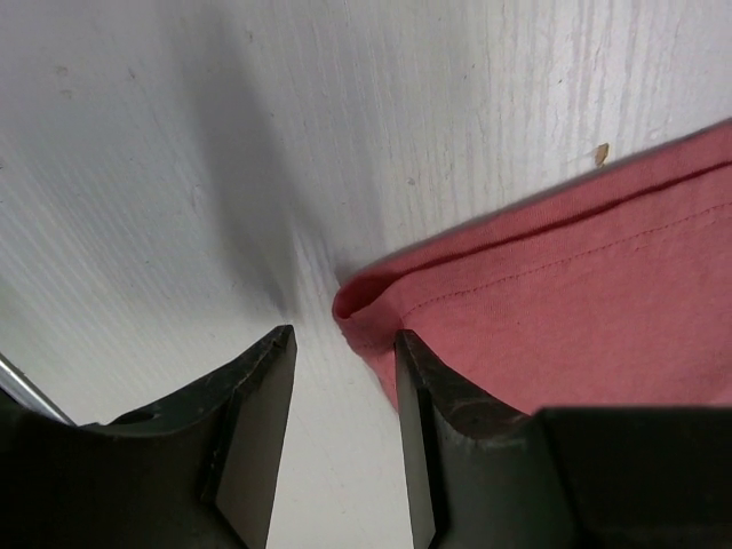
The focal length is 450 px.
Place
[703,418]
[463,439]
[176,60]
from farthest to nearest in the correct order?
[176,60]
[463,439]
[703,418]

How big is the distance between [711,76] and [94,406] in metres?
0.233

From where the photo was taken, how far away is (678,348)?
0.178 meters

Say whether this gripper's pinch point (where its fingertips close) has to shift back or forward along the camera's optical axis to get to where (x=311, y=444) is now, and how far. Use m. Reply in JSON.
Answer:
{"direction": "forward", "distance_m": 0.057}

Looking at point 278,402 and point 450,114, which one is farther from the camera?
point 278,402

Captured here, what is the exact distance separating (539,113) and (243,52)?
76 mm

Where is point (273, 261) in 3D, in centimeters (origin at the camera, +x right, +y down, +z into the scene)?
(-2.6, -0.5, 14.1)

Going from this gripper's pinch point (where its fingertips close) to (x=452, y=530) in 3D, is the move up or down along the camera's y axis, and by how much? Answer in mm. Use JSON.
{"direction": "down", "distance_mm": 27}

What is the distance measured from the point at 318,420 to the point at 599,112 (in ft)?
0.505

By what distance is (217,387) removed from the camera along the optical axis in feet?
0.291

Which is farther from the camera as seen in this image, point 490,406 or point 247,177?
point 247,177

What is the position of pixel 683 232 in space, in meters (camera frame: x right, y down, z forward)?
(0.105, -0.015, 0.142)

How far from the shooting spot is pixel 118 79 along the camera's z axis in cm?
10.5

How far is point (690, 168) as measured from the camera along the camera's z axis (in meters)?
0.129

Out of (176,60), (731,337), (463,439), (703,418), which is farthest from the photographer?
(731,337)

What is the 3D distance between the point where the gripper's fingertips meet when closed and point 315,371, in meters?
0.034

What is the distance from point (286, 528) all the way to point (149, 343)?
0.162 meters

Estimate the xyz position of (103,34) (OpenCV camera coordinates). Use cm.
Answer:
(-5.7, -5.5, 10.0)

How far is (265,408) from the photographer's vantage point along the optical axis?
12.7 centimetres

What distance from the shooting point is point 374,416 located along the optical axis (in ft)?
0.644

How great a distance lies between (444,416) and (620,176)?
96 millimetres

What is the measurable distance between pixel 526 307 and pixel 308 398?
9.3 centimetres

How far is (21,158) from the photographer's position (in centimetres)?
11.6

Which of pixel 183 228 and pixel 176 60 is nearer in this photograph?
pixel 176 60

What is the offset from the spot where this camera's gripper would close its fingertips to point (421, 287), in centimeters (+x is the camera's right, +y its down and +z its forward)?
(2.6, -1.4, -0.1)

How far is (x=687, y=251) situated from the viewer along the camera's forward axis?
0.483 ft

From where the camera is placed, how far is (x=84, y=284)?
5.60 inches
